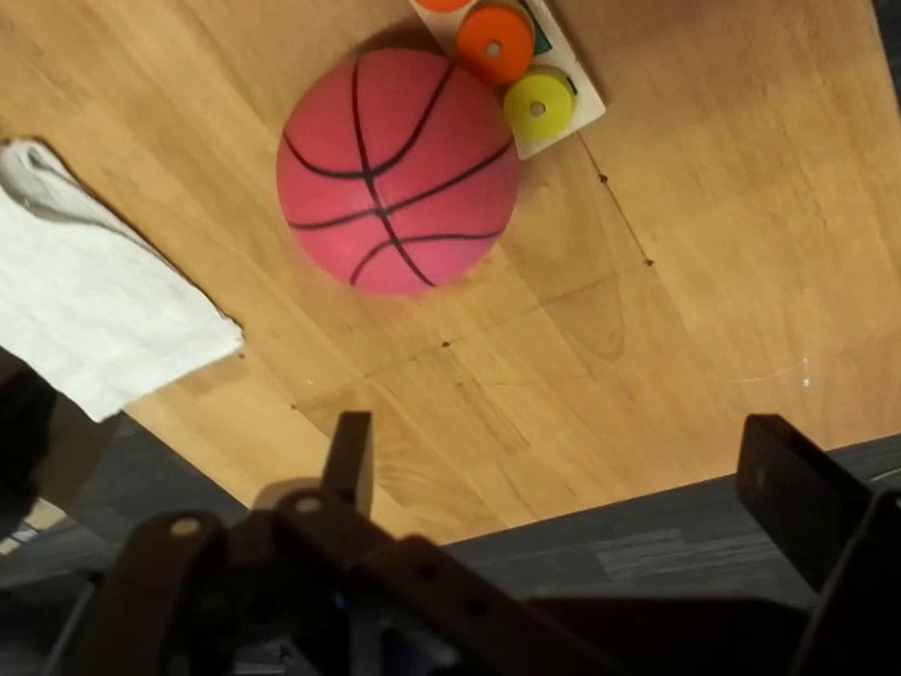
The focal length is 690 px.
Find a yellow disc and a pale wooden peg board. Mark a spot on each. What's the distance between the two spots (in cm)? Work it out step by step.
Yellow disc: at (540, 97), depth: about 34.9 cm
Pale wooden peg board: at (439, 26), depth: about 32.8 cm
Difference across the image: about 5.7 cm
Depth difference = 34.9 - 32.8 = 2.1 cm
Distance = sqrt(difference across the image^2 + depth difference^2) = sqrt(5.7^2 + 2.1^2) = 6.1 cm
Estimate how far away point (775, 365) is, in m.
0.477
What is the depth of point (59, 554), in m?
2.627
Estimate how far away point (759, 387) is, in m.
0.492
